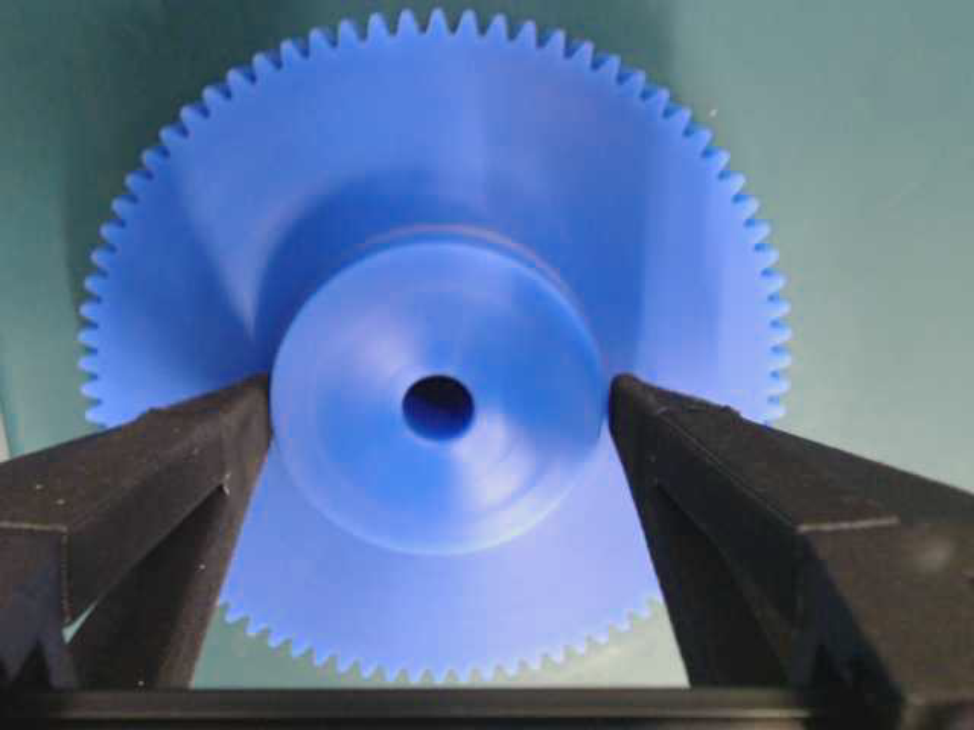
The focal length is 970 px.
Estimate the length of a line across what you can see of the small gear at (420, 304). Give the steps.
Actual size ≈ 12.9 cm
Edges: (252, 64), (635, 610)
Size in the image = √((635 − 252)² + (610 − 64)²) = 667 px
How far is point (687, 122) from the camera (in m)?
0.172
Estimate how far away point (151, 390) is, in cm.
17.7
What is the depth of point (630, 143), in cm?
16.8
